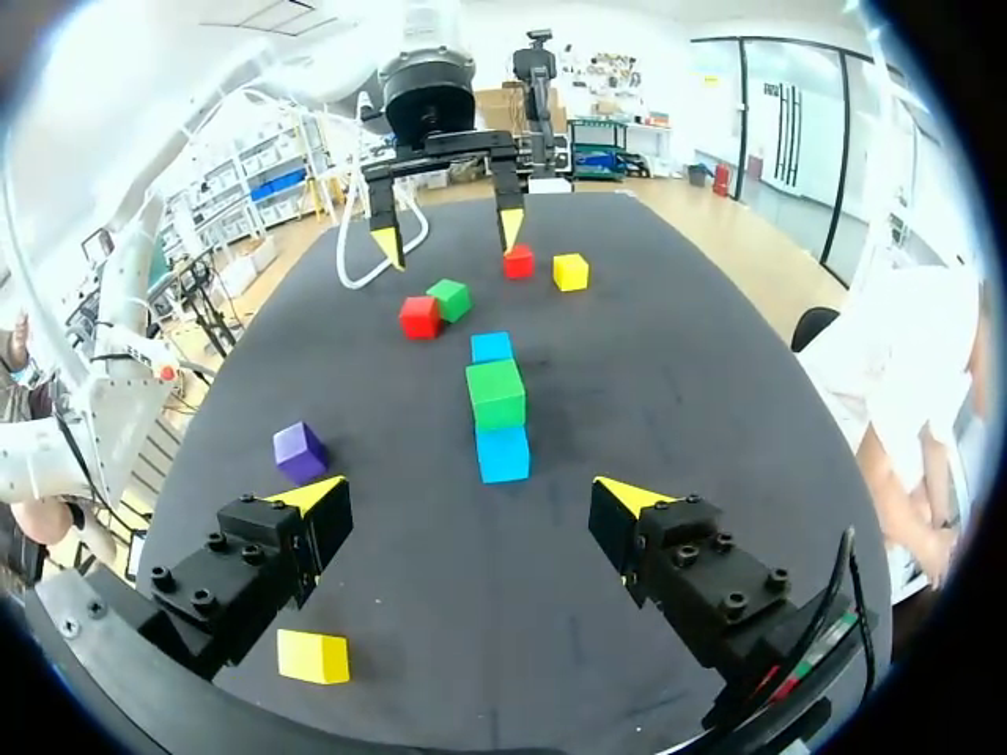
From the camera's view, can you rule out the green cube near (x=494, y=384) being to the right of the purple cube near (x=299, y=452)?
No
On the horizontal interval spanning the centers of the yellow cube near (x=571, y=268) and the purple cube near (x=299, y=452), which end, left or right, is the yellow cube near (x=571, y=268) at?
Right
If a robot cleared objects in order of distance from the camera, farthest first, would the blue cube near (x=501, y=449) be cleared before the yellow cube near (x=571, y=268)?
No
